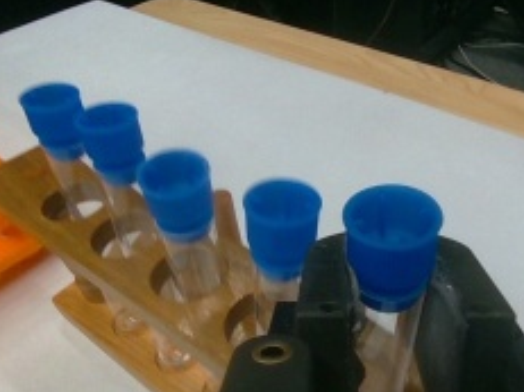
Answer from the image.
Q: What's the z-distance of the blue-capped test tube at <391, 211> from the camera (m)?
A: 0.07
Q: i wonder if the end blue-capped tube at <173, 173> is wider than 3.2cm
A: No.
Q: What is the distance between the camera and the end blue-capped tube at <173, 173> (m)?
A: 0.12
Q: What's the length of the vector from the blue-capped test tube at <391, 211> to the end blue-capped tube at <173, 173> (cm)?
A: 6
